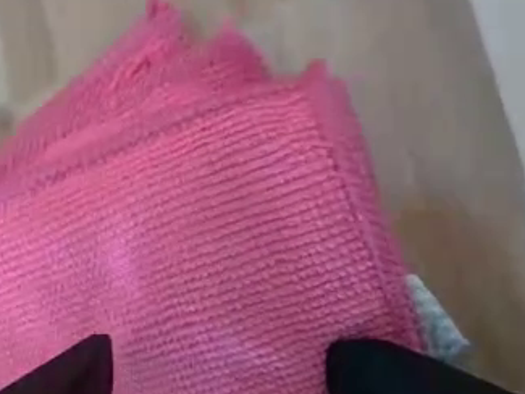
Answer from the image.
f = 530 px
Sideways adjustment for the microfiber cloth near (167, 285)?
left 1.6 centimetres
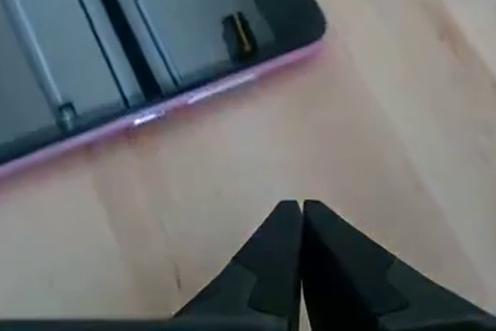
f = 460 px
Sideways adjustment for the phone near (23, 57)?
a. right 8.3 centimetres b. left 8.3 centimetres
b
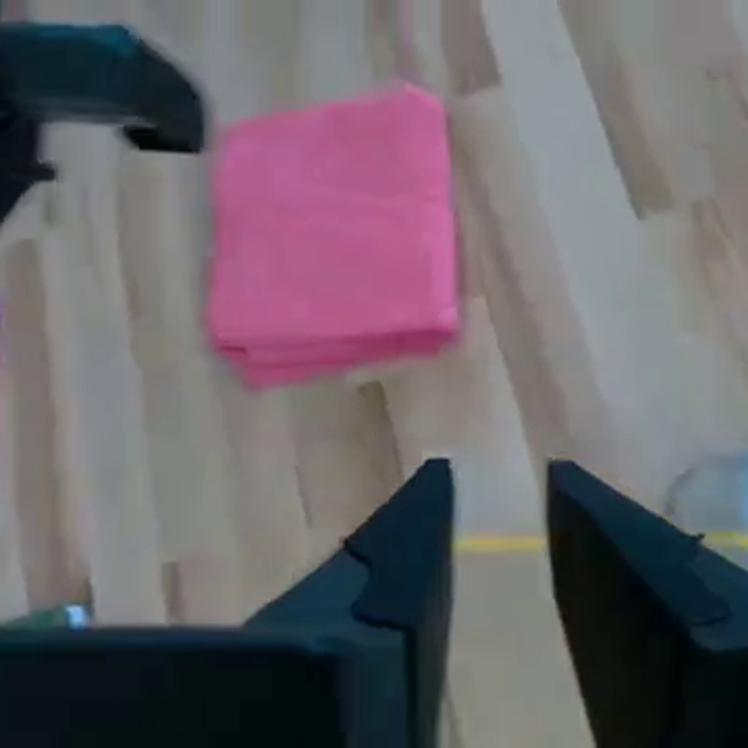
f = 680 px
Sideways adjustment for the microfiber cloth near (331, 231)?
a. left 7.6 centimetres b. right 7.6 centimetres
a
